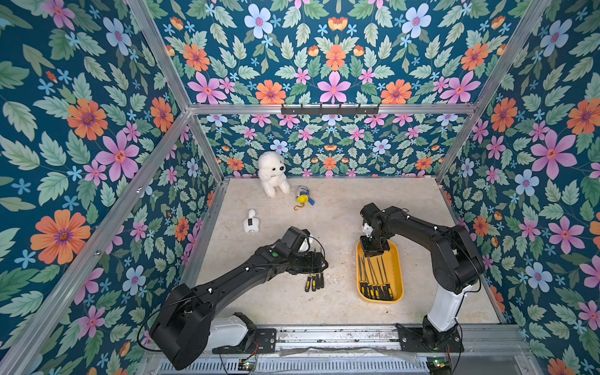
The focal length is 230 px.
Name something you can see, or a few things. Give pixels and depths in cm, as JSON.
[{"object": "yellow blue small toy", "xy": [302, 194], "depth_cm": 109.6}, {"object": "white plush seal toy", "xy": [272, 167], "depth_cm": 102.8}]
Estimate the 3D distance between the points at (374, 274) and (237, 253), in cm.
56.7
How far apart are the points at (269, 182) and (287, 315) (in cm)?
58.2
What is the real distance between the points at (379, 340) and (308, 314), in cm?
25.1
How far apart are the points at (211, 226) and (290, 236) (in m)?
0.590
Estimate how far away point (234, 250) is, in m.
0.973
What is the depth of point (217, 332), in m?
0.519
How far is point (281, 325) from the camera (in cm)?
79.9
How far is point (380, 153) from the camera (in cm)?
116.2
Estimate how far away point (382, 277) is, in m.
0.886
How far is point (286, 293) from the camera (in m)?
0.859
